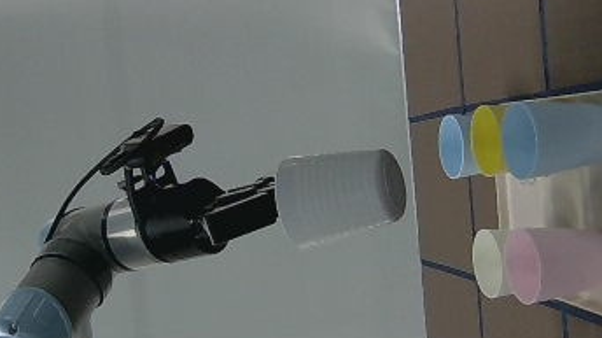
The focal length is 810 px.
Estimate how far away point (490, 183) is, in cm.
106.5
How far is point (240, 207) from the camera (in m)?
0.753
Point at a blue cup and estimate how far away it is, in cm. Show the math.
Pixel: (552, 135)
Edges: (559, 102), (559, 170)
Apparent size = 170 - 102 = 68 px
Real size ~ 6.6 cm
Depth = focal length * real size / apparent size = 810 * 6.6 / 68 = 78.6 cm
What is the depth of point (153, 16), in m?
2.616
